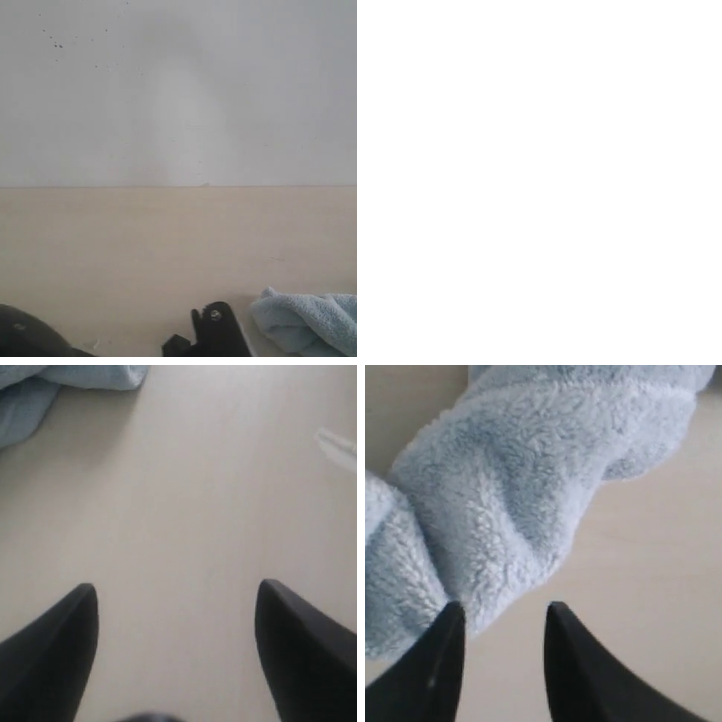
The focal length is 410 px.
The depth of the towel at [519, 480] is 155 mm.
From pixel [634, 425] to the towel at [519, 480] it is 49 mm.
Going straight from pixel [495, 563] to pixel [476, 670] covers 110 mm.
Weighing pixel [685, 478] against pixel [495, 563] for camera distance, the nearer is pixel [495, 563].
